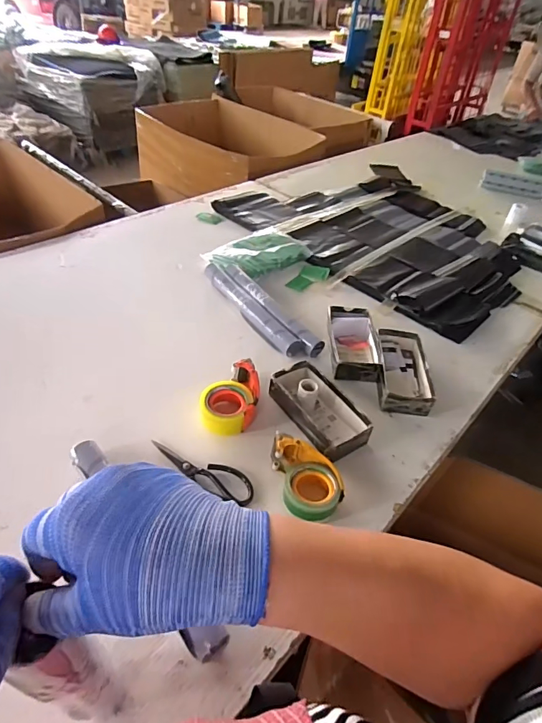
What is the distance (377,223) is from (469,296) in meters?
0.53

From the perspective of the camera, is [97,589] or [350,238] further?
[350,238]

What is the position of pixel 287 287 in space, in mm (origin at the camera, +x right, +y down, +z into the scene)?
(49, -220, 1305)

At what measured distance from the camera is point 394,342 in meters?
1.11

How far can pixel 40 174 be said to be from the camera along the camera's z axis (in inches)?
68.52

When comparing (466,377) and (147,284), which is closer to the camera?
(466,377)

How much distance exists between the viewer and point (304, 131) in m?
2.61

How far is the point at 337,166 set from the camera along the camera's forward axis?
2085mm

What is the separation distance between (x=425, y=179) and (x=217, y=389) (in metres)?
1.81

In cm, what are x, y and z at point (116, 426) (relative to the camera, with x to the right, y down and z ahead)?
(-32.0, 13.4, 91.5)

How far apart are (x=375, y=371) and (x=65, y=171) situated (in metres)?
1.52

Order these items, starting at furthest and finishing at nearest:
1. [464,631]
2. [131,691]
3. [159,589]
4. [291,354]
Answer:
[291,354], [131,691], [464,631], [159,589]

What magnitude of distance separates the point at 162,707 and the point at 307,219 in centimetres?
141.9

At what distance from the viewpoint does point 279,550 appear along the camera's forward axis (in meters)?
0.23

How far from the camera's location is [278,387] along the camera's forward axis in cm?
91.1

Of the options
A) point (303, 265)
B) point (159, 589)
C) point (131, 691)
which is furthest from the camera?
point (303, 265)

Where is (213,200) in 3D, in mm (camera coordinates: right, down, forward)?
(-211, -596, 1631)

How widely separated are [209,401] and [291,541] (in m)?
0.64

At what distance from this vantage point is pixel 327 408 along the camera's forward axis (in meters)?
0.93

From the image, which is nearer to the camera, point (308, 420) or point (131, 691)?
point (131, 691)

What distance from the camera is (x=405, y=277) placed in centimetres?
134.8

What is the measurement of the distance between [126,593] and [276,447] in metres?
0.58

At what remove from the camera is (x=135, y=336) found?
1.10 metres
